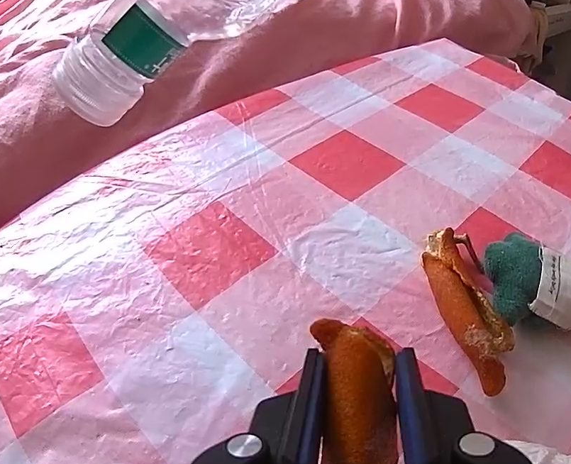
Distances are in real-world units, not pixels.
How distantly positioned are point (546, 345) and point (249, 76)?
0.305m

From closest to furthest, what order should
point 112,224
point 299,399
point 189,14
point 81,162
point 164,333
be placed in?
point 299,399 → point 189,14 → point 164,333 → point 112,224 → point 81,162

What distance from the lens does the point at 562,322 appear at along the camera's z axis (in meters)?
0.165

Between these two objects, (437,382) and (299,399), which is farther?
(437,382)

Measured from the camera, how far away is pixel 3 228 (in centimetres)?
26.0

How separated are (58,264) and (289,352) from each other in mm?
148

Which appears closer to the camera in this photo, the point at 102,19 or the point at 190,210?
the point at 102,19

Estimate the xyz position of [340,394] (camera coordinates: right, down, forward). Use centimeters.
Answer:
(1.3, 4.0, 10.3)

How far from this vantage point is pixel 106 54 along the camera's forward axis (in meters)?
0.148

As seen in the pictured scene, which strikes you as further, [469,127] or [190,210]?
[469,127]

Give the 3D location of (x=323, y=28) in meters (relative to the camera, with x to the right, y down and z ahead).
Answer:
(0.031, -0.200, 0.395)

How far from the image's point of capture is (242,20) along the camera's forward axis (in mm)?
155

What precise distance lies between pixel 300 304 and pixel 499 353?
0.097 meters

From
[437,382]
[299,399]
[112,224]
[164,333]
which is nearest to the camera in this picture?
[299,399]

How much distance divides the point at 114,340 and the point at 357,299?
121mm

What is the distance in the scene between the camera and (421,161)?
27.9 cm

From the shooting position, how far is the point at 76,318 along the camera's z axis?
206 millimetres

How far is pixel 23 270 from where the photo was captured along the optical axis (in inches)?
9.11

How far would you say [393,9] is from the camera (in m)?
0.447

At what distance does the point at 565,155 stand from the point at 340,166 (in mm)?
175

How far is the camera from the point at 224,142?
0.305m

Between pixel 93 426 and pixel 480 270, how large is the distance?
0.198m

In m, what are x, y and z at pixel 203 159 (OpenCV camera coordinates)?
(-0.057, -0.049, 0.293)
